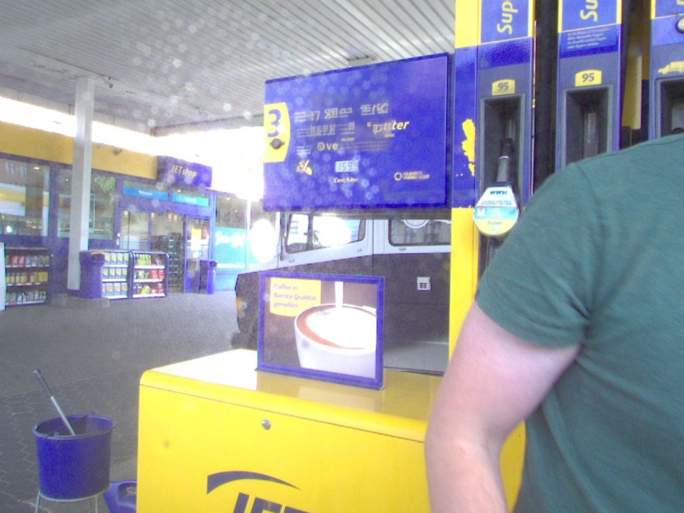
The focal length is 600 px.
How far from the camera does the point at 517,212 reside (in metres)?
1.23

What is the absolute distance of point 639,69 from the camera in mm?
1102

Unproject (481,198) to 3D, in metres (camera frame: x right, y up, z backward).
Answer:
(0.27, 0.11, -1.24)

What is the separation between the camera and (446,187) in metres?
1.24

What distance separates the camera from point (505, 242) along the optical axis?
119cm

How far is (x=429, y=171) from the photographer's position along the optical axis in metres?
1.26

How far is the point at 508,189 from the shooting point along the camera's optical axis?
1.21 metres

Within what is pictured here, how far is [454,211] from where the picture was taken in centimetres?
126

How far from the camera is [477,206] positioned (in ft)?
3.98

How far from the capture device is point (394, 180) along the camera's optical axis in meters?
1.27
